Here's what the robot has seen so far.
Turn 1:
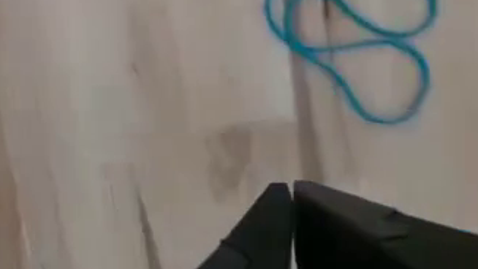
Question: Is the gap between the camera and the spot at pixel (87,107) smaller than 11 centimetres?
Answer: no

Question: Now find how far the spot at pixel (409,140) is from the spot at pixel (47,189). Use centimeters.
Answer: Roughly 15.6 centimetres.

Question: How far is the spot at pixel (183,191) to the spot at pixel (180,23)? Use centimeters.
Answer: Around 7.0 centimetres.

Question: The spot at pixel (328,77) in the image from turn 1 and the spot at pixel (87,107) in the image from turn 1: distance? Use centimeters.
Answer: Around 10.1 centimetres, point to point.

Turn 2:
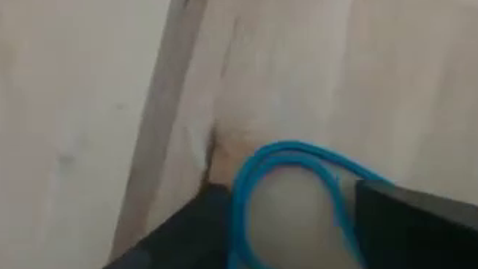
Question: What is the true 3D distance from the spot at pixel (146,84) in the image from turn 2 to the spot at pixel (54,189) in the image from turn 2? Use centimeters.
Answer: I'd say 2.4 centimetres.

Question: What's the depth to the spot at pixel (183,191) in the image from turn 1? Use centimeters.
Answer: The camera is 20.1 centimetres from the spot at pixel (183,191) in the image from turn 1.

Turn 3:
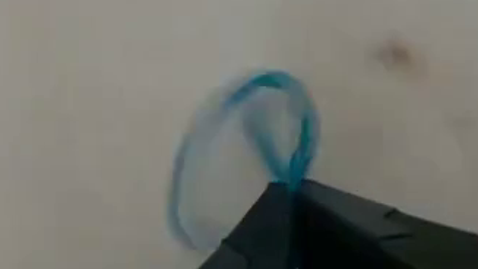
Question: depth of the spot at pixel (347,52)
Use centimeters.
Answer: Maybe 13.0 centimetres.

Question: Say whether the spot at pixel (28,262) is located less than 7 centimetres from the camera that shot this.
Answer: no

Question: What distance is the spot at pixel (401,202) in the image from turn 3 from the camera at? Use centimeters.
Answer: The depth is 11.4 centimetres.

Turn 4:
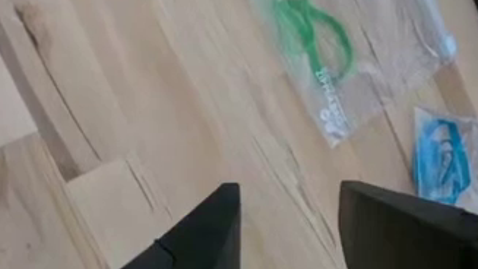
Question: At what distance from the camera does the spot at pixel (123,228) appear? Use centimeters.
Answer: I'd estimate 26.3 centimetres.

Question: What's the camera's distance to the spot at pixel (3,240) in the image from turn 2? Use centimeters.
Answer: Maybe 8.0 centimetres.

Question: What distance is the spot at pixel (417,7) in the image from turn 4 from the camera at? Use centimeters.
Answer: Its depth is about 37.0 centimetres.

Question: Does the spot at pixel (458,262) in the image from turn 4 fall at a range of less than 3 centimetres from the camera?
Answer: no

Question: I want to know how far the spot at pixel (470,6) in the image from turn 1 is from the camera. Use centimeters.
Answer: The camera is 20.3 centimetres from the spot at pixel (470,6) in the image from turn 1.

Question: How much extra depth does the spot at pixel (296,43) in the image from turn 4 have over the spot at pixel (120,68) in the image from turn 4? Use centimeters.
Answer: Looks like 4.8 centimetres.

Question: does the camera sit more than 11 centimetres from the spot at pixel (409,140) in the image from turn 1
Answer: yes

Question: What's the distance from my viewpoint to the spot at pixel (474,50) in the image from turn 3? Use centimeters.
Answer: Around 12.7 centimetres.

